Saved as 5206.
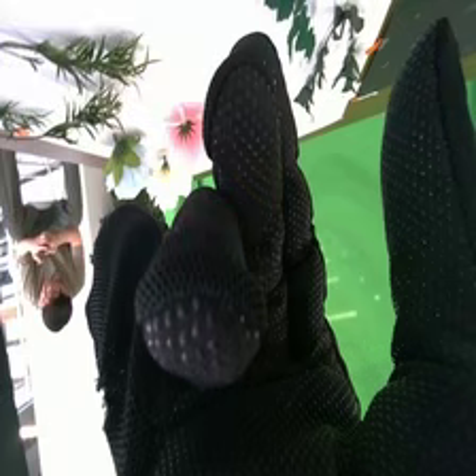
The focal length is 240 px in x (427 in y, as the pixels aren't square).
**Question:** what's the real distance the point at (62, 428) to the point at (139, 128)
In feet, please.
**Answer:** 11.5 ft

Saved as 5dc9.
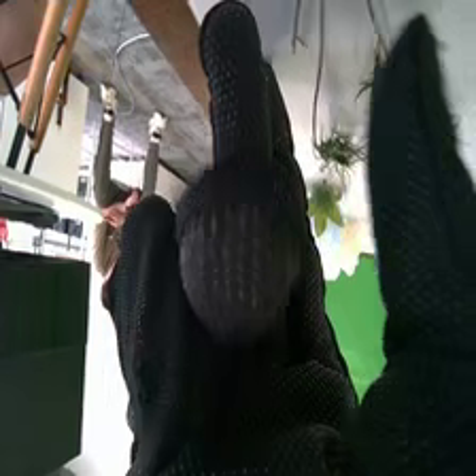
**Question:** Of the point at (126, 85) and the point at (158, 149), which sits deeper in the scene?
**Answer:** the point at (158, 149)

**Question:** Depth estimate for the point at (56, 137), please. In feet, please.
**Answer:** 5.7 ft

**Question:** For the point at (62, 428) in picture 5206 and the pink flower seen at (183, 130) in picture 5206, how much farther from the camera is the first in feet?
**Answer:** 8.4 ft

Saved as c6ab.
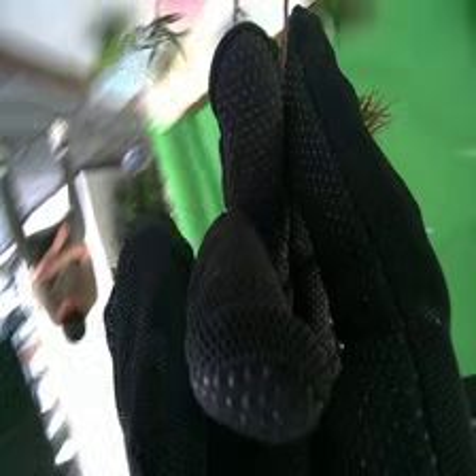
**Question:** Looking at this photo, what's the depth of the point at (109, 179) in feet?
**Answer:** 9.4 ft

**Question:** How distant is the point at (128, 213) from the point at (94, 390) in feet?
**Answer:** 4.2 ft

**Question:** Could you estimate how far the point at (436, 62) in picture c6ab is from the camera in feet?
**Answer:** 3.5 ft

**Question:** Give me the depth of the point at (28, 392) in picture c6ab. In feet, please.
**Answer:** 2.3 ft

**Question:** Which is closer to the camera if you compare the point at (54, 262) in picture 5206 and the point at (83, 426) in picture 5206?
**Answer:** the point at (54, 262) in picture 5206

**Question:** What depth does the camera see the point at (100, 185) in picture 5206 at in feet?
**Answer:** 9.2 ft

